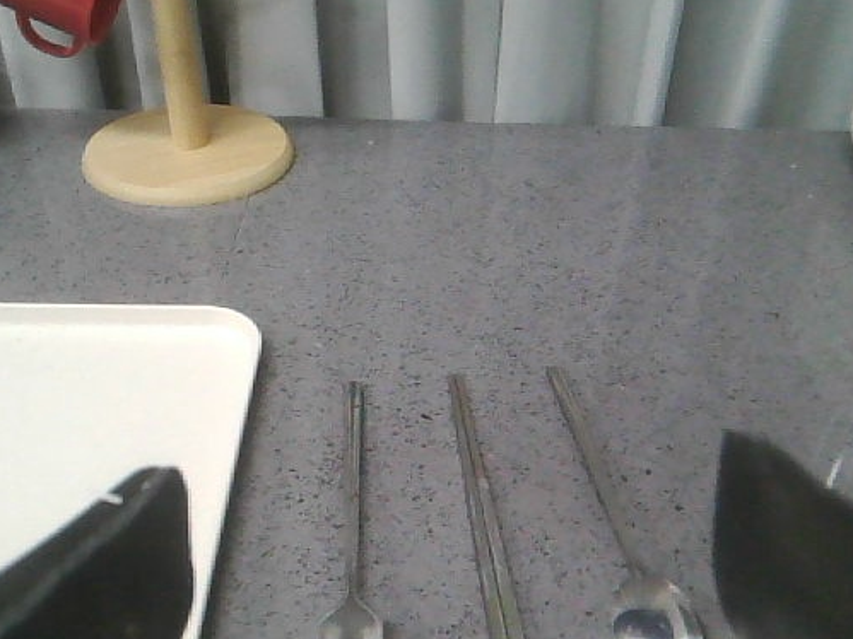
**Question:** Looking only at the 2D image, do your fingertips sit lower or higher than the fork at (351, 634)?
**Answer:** The fingertips are higher in the 2D image.

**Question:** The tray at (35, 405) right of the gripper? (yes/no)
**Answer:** no

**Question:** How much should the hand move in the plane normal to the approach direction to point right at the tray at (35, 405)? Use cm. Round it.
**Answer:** Move 20 cm left and 12 cm down.

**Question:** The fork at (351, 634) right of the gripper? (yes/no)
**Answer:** no

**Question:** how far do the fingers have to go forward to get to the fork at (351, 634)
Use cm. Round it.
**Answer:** The fork at (351, 634) is 15 cm ahead.

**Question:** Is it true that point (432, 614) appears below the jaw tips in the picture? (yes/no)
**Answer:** Yes.

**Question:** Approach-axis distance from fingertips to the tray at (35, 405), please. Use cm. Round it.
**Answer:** Approx. 27 cm.

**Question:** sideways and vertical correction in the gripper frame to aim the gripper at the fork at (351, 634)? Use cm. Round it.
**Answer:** Go 4 cm left and 16 cm down.

